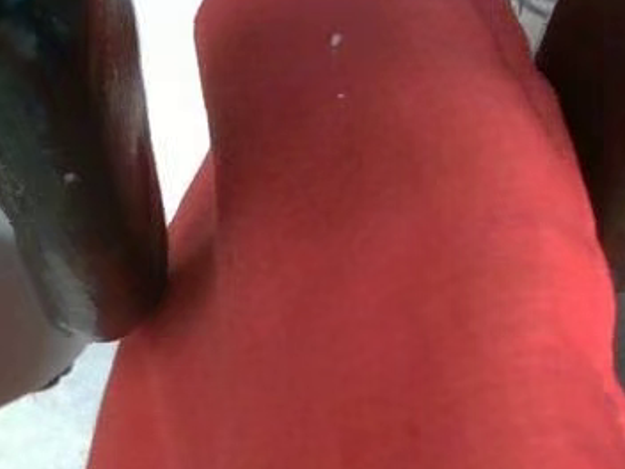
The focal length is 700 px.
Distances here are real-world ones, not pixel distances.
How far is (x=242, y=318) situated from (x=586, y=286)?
33mm

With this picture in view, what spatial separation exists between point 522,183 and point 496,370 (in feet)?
0.058

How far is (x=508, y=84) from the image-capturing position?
0.232 feet

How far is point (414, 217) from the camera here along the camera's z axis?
6.4 cm

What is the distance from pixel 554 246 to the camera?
63 millimetres

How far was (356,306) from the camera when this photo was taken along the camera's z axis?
6.2 centimetres

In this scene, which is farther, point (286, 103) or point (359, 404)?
point (286, 103)

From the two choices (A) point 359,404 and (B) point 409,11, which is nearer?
(A) point 359,404

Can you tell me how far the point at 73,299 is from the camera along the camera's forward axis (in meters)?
0.073

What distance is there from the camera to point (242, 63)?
89mm

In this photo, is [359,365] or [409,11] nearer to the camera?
[359,365]

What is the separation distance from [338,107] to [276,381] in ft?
0.096

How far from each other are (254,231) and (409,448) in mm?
28

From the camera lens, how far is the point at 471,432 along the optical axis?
5.5 cm

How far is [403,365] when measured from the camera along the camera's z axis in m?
0.058

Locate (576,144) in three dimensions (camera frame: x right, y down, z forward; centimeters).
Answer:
(2.6, -0.9, 7.1)

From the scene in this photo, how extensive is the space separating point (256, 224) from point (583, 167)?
33 millimetres

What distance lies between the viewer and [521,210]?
63 millimetres

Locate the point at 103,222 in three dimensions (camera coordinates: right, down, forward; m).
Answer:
(-0.019, -0.001, 0.064)

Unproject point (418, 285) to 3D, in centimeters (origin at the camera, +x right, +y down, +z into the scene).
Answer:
(0.9, 0.4, 6.1)
